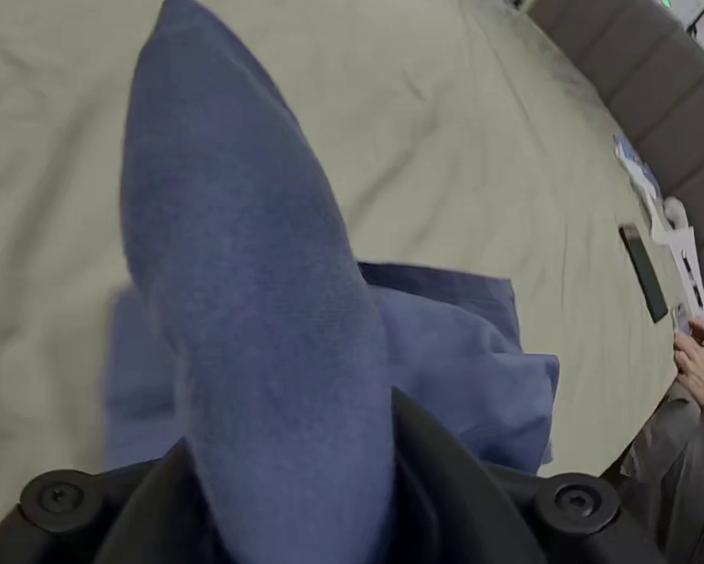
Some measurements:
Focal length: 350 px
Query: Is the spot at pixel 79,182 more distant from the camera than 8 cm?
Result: yep
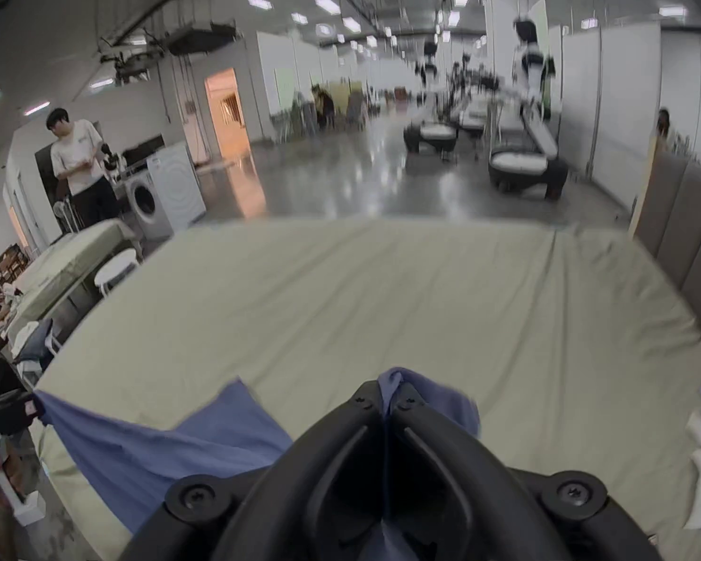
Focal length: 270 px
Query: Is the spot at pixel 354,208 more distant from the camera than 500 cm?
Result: nope
